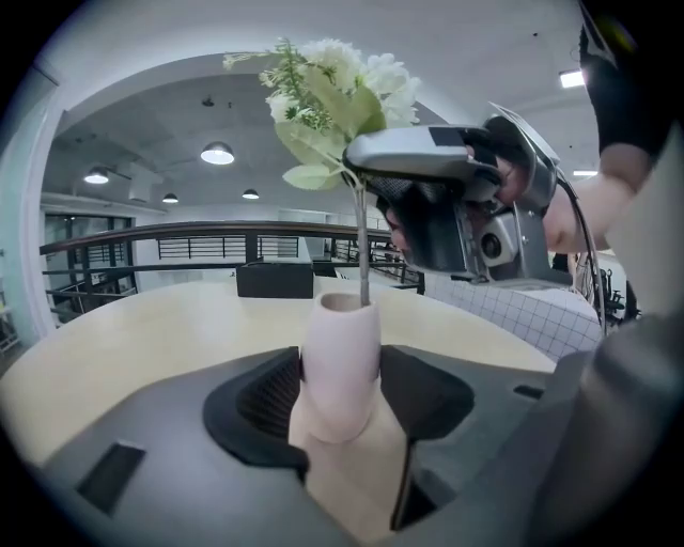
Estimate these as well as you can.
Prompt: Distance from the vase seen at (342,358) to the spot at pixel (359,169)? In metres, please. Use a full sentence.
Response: The spot at pixel (359,169) and the vase seen at (342,358) sit about 0.120 meters from each other.

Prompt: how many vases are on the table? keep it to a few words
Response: Just one

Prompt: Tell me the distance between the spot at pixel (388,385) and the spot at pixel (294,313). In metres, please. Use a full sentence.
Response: The spot at pixel (294,313) lies at a distance from the spot at pixel (388,385) of about 0.291 meters.

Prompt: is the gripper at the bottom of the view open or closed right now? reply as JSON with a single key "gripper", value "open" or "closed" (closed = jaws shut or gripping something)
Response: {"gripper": "closed"}

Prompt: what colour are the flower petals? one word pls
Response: White

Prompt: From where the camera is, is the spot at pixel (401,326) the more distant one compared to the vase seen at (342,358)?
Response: Yes

